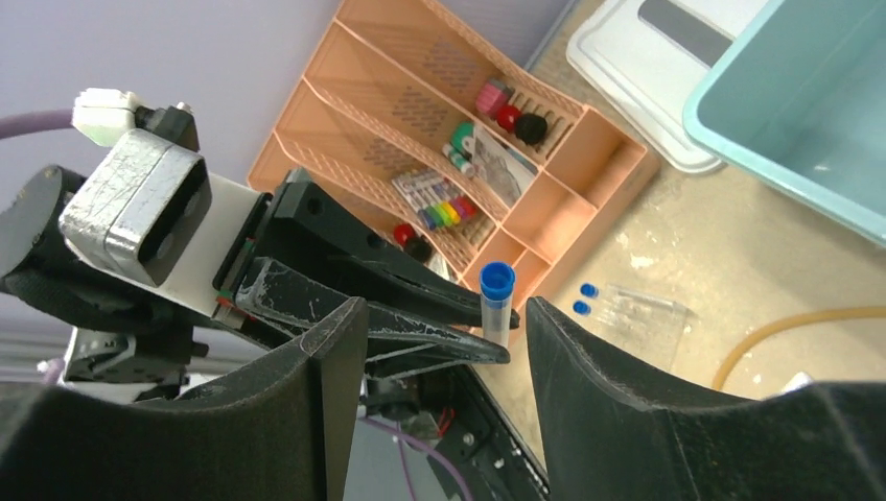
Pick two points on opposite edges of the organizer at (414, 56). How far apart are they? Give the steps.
Actual span ~ 41.8 cm
Opposite edges: (304, 73), (605, 232)
Apparent span = sqrt((605 - 304)**2 + (232 - 73)**2) = 340 px
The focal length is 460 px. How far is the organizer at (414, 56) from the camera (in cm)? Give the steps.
Distance from the camera = focal length * actual span / apparent span = 460 * 41.8 / 340 = 56.6 cm
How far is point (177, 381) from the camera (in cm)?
30.8
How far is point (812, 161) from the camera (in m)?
0.407
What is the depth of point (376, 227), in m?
0.762
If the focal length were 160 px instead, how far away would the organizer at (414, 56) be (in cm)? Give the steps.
Distance from the camera = focal length * actual span / apparent span = 160 * 41.8 / 340 = 19.7 cm
